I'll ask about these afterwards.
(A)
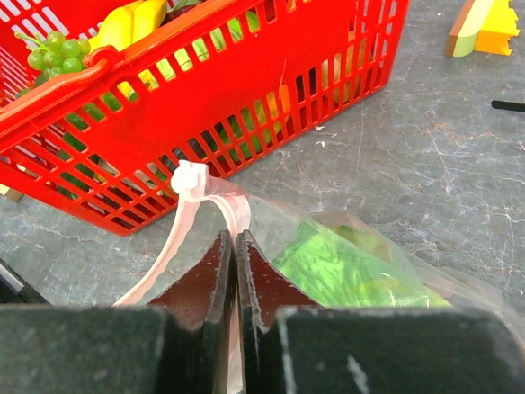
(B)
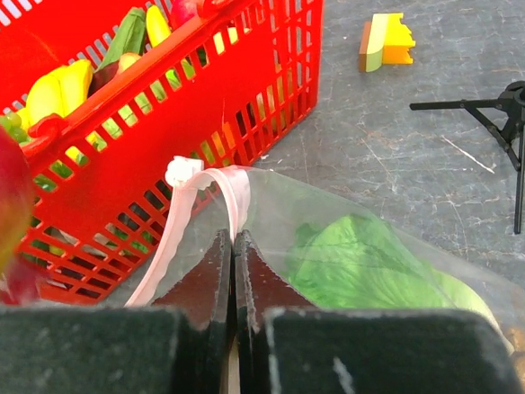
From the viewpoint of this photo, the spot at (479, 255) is 15.2in away.
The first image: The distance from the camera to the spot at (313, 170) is 17.9in.
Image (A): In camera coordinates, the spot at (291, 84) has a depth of 15.1in.
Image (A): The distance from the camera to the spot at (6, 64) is 17.5in.
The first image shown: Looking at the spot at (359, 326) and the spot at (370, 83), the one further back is the spot at (370, 83).
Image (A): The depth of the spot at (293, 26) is 12.7in.
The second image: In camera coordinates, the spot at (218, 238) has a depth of 5.2in.
